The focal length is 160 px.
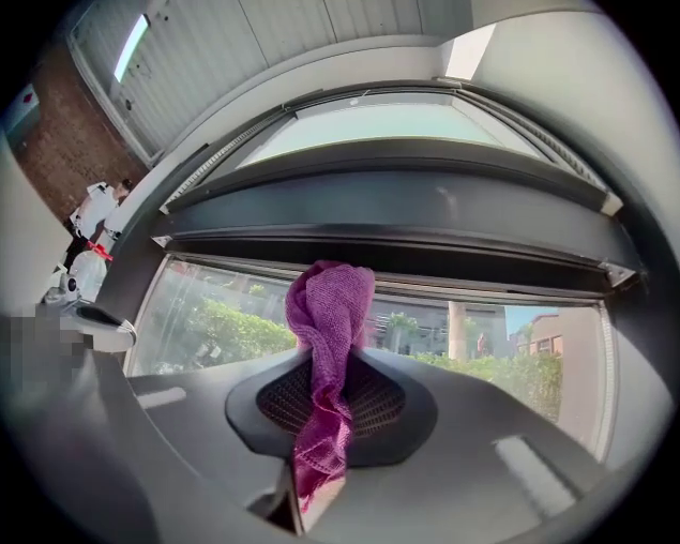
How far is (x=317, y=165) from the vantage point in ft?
0.51

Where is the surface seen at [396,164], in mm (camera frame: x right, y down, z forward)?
(55, -103, 134)

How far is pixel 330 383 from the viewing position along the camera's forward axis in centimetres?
8.9

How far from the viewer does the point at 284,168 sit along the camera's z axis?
166 mm

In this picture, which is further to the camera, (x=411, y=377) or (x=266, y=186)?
(x=266, y=186)

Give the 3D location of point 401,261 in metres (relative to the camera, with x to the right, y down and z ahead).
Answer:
(0.059, -0.010, 0.152)

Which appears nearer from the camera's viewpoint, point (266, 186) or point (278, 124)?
point (266, 186)

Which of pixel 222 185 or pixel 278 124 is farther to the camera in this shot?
pixel 278 124

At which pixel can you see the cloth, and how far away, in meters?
(325, 363), 0.092 meters

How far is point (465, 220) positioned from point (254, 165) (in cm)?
24.4

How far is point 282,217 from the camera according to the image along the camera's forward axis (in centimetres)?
15.4

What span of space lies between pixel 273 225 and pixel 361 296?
0.11 meters

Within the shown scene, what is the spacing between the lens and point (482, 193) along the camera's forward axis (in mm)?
107

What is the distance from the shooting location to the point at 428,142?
118 millimetres

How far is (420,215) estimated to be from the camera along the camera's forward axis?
0.12 m

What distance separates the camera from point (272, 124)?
52.7 cm

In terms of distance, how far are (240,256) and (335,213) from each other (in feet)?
0.54

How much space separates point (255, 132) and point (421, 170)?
2.271 ft
